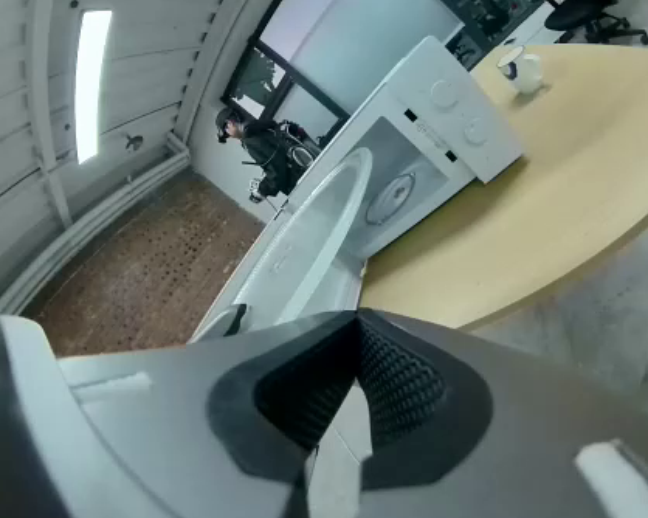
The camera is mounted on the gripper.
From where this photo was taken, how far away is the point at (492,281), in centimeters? about 24.8cm
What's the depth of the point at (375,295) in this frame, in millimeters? about 470mm
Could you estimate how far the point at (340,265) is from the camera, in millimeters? about 528mm
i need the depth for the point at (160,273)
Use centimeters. about 256.8cm
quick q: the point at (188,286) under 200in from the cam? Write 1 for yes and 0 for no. 1
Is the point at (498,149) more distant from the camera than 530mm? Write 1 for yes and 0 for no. 0
